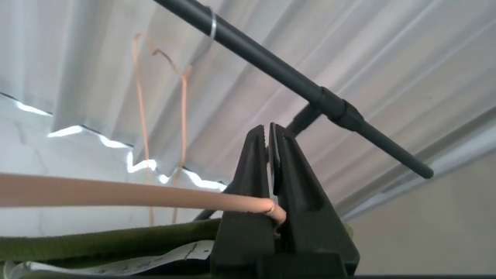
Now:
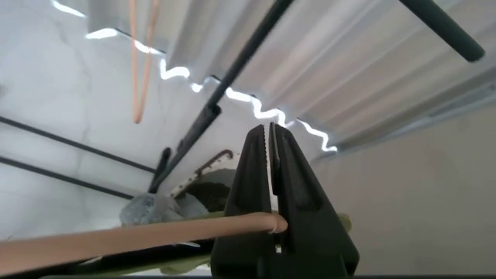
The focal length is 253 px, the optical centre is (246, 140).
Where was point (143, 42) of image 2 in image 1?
[110, 137]
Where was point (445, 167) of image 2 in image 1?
[408, 242]
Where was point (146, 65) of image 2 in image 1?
[111, 160]
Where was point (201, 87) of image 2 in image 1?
[168, 178]
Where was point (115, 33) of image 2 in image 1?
[81, 130]
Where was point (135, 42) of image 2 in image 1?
[101, 137]
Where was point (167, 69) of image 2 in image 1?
[134, 163]
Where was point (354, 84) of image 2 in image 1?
[314, 167]
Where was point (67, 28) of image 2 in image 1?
[27, 127]
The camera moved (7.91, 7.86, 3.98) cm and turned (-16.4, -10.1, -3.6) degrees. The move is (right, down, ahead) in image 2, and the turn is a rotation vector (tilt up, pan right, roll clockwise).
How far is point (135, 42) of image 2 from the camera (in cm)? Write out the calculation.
In image 1: (101, 137)
Lens distortion: small
Without the rotation = (101, 137) rotated by (16.4, 10.1, 3.6) degrees = (153, 58)
Parallax in x = 153 - 135 = 18 px
Pixels from centre = 153 - 246 = -93 px
Depth = (focal length × move right - pixels from centre × move ahead) / parallax = (253 × 7.91 - (-93) × 3.98) / 18 = (2001.23 - (-370.14)) / 18 = 2371.37 / 18 = 131.7 cm
